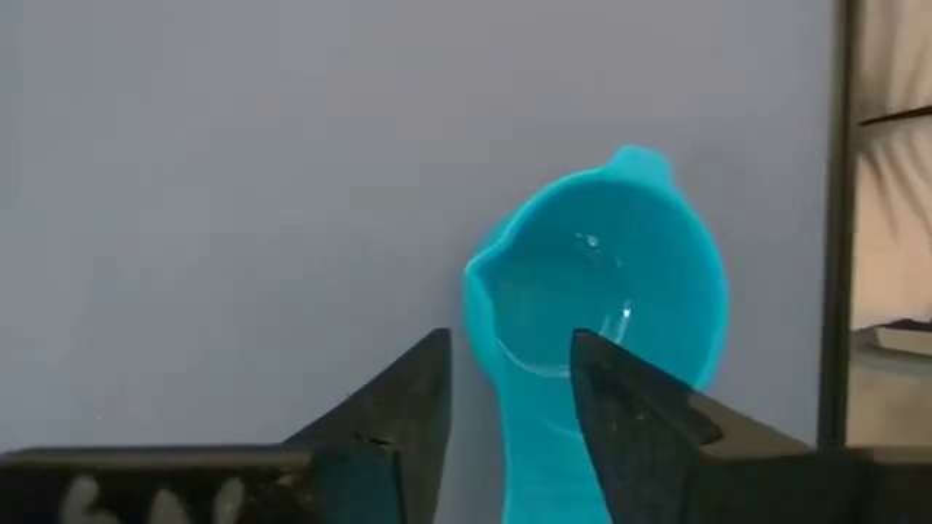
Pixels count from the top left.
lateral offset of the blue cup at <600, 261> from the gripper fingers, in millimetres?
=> right: 32 mm
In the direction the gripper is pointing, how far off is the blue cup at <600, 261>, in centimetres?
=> ~5.0 cm
